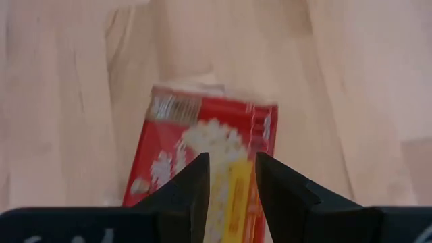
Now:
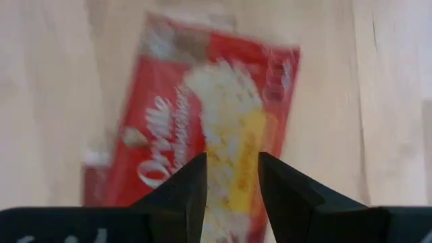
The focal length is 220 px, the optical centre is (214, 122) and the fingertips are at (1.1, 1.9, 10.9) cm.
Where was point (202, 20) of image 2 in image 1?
[198, 89]
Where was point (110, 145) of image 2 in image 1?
[121, 195]
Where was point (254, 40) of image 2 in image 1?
[240, 100]
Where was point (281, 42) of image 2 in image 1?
[262, 100]
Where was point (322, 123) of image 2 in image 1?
[307, 168]
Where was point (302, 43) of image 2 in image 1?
[279, 99]
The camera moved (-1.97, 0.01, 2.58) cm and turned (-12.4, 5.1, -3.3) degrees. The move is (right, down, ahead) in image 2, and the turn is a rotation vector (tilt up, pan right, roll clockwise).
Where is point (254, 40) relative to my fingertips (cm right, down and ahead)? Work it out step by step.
In image 1: (240, 100)
Lens distortion: small
Corrected for the turn = (240, 100) rotated by (12.4, -5.1, 3.3) degrees = (224, 51)
Parallax in x = 224 - 254 = -30 px
Pixels from centre = 224 - 214 = 10 px
Depth = (focal length * move right - pixels from centre * move ahead) / parallax = (220 * (-1.97) - 10 * 2.58) / (-30) = (-433.4 - 25.8) / (-30) = -459.2 / (-30) = 15.3 cm
Right of the camera = (x - centre x) * depth / focal length = (254 - 214) * 15.3 / 220 = 2.8 cm
Down from the camera = (y - centre y) * depth / focal length = (40 - 122) * 15.3 / 220 = -5.7 cm
From the fingertips = (right, down, depth) - fingertips = (2.8, -5.7, 15.3) - (1.1, 1.9, 10.9) = (1.7, -7.6, 4.4) cm
Is that point where the fingertips would close? no
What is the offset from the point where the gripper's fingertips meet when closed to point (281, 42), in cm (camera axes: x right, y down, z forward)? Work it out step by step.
In image 1: (262, 100)
Lens distortion: small
Corrected for the turn = (262, 100) rotated by (12.4, -5.1, 3.3) degrees = (246, 53)
Parallax in x = 246 - 281 = -35 px
Pixels from centre = 246 - 214 = 32 px
Depth = (focal length * move right - pixels from centre * move ahead) / parallax = (220 * (-1.97) - 32 * 2.58) / (-35) = (-433.4 - 82.56) / (-35) = -515.96 / (-35) = 14.7 cm
Right of the camera = (x - centre x) * depth / focal length = (281 - 214) * 14.7 / 220 = 4.5 cm
Down from the camera = (y - centre y) * depth / focal length = (42 - 122) * 14.7 / 220 = -5.3 cm
From the fingertips = (right, down, depth) - fingertips = (4.5, -5.3, 14.7) - (1.1, 1.9, 10.9) = (3.4, -7.2, 3.8) cm
Is that point where the fingertips would close? no
